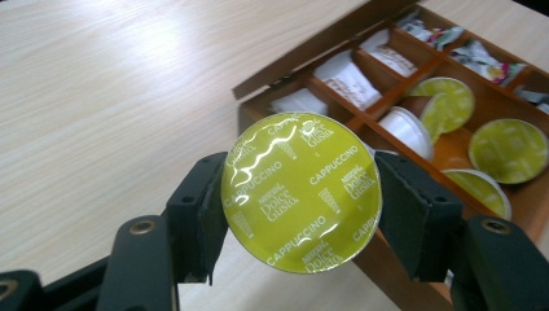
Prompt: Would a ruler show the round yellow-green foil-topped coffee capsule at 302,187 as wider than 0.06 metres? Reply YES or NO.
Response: NO.

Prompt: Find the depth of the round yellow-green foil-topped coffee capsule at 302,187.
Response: Roughly 8.1 centimetres.

